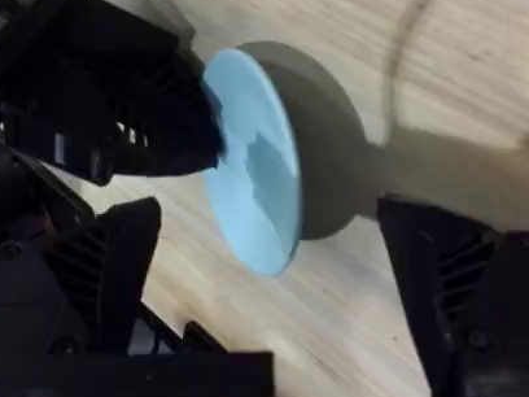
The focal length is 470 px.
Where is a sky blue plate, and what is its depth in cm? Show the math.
Position in the image: (253, 183)
Edges: (244, 52), (257, 271)
Size in the image = sqrt((257 - 244)^2 + (271 - 52)^2) = 219 px
Real size ≈ 11.0 cm
Distance from the camera = focal length * real size / size in the image = 470 * 11.0 / 219 = 23.6 cm
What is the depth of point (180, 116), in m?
0.247
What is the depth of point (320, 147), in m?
0.238
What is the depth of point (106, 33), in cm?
24.3
